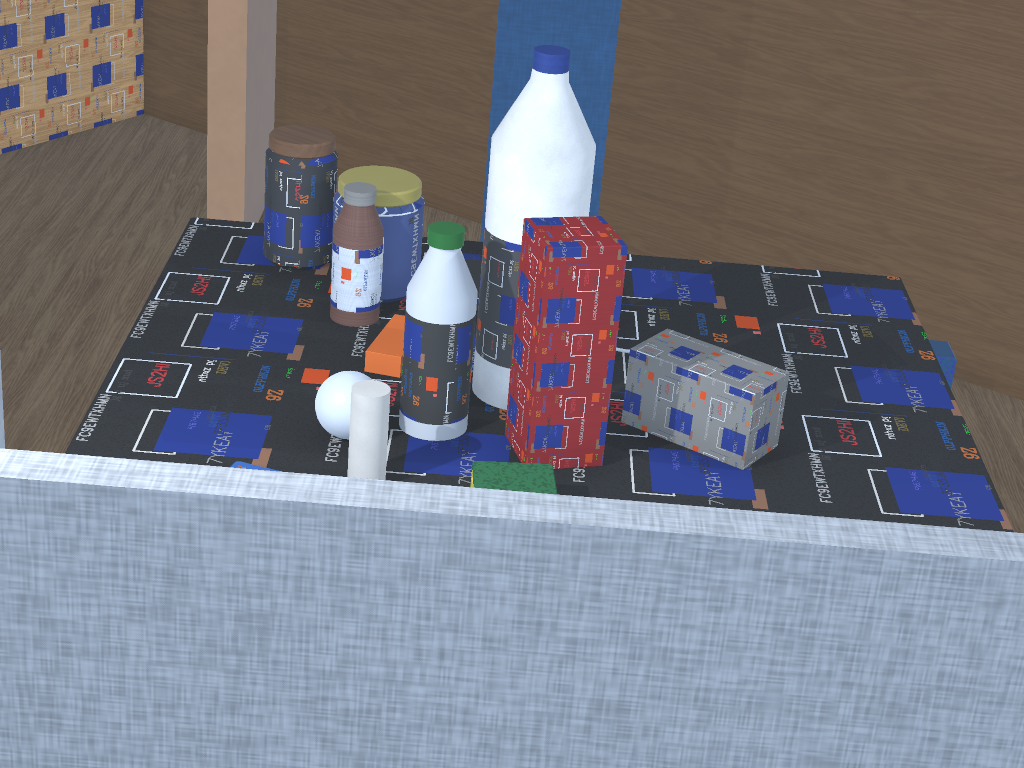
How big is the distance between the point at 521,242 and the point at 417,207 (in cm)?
25.6

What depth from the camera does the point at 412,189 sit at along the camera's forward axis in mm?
1703

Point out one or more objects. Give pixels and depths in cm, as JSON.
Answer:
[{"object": "jar", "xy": [299, 196], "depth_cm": 175.3}]

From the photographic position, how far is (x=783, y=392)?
1501 mm

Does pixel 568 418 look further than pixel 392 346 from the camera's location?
No

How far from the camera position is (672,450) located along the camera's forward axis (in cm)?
150.7

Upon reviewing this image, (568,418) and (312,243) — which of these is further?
(312,243)

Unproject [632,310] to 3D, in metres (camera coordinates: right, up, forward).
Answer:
(0.120, 0.073, 1.770)

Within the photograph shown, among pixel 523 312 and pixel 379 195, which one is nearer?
pixel 523 312

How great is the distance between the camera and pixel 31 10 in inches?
186.01

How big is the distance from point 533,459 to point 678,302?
1.335 feet

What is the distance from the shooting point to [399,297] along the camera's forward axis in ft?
5.699

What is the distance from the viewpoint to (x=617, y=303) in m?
1.406

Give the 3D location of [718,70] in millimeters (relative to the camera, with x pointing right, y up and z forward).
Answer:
(474, 720, 4073)

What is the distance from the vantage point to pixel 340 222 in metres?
1.648

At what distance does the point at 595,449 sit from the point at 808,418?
232mm

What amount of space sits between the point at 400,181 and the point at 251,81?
2.553m

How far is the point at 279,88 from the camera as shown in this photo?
4862 millimetres
